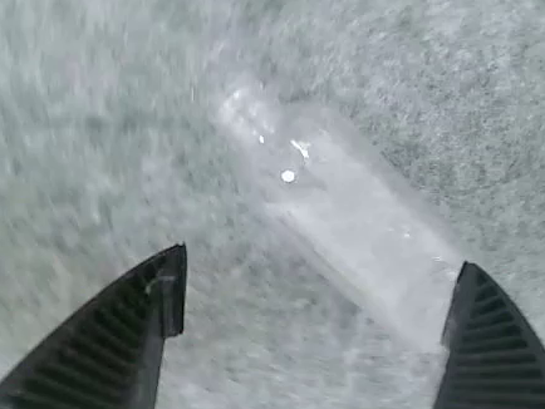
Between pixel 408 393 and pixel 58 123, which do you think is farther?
pixel 408 393

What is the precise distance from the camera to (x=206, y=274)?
22.1 centimetres

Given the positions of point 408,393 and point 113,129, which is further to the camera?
point 408,393

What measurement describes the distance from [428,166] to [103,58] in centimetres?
12.4

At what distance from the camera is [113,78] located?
0.611 ft

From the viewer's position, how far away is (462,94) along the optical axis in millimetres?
205

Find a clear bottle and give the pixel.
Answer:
(339, 206)

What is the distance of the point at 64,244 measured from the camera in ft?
0.688

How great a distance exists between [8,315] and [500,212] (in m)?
0.198

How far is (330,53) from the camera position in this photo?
0.192m

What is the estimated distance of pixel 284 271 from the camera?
22.5cm

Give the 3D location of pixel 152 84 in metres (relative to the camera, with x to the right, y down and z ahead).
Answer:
(-0.041, -0.041, 0.189)

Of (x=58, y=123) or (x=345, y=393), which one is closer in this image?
(x=58, y=123)

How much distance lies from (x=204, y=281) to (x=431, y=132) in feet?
0.338

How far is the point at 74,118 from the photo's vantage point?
19.0cm

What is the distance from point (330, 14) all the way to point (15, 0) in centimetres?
10.1

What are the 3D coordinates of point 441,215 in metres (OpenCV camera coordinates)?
(0.066, 0.004, 0.225)

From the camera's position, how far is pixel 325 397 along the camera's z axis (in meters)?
0.253
